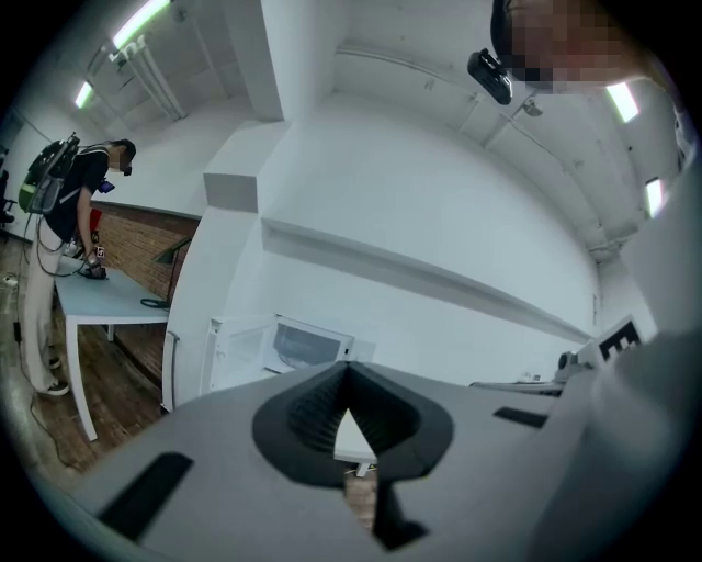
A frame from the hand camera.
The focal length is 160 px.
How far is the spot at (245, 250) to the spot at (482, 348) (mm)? 1723
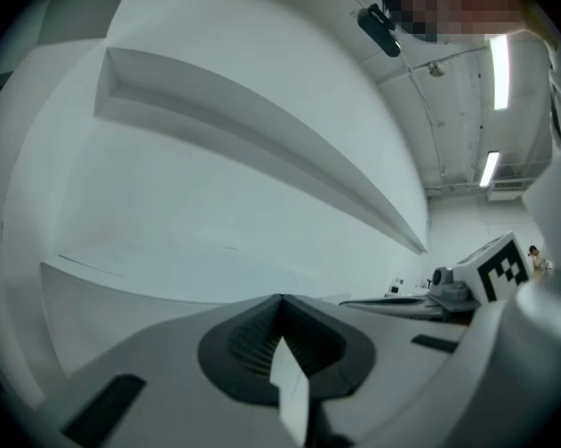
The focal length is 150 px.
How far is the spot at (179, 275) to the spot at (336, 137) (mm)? 733
